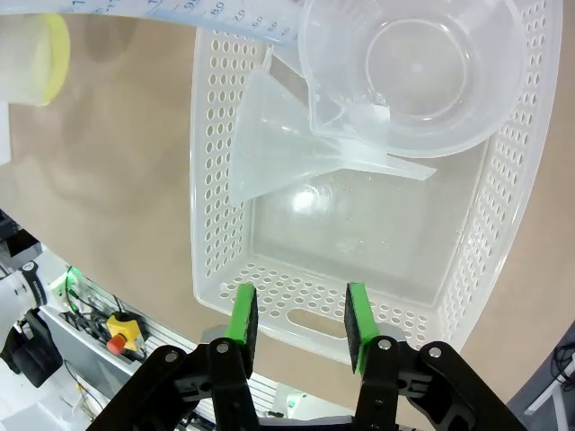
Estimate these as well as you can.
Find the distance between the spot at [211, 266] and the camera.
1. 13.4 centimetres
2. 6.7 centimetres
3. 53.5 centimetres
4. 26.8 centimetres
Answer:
4
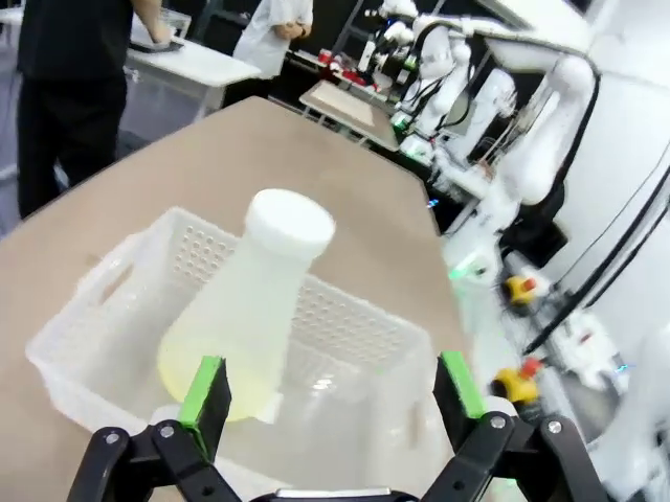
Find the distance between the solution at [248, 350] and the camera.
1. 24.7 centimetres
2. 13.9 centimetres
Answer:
1
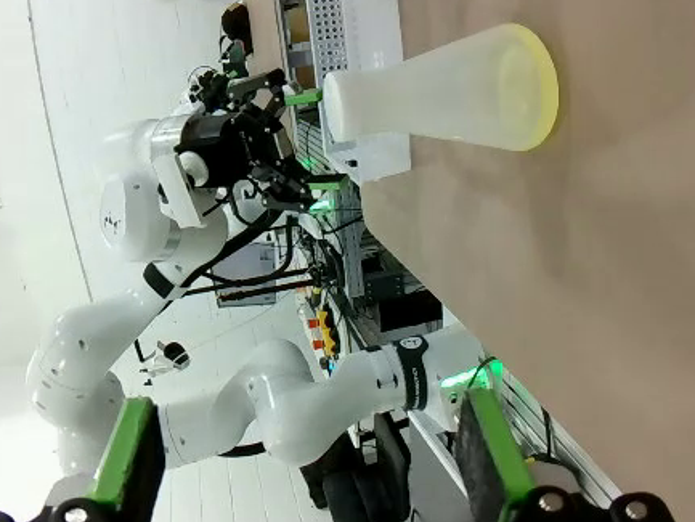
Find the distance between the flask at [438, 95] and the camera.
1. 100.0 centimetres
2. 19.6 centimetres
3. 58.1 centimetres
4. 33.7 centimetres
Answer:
4
